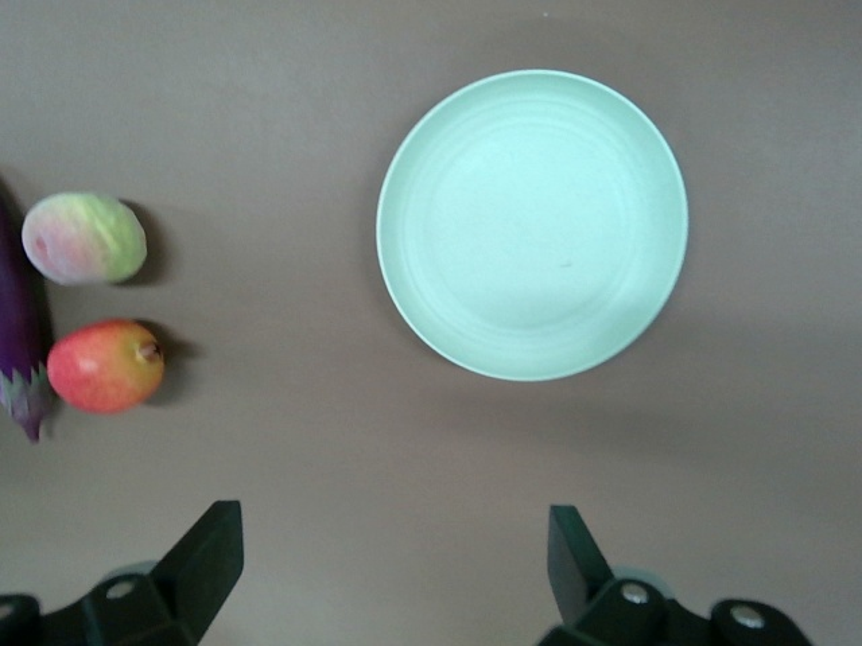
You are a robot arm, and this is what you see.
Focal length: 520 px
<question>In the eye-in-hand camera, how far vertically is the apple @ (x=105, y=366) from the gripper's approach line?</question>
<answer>Up by 0.1 centimetres.</answer>
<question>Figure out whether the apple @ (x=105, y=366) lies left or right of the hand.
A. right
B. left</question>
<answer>B. left</answer>
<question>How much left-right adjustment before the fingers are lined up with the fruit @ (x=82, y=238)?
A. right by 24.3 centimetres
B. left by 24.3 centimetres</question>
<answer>B. left by 24.3 centimetres</answer>
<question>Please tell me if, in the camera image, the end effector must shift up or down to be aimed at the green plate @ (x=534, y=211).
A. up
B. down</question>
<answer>A. up</answer>
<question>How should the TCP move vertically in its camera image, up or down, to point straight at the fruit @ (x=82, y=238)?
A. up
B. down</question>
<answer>A. up</answer>
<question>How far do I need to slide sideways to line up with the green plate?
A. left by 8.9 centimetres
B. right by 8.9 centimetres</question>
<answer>B. right by 8.9 centimetres</answer>
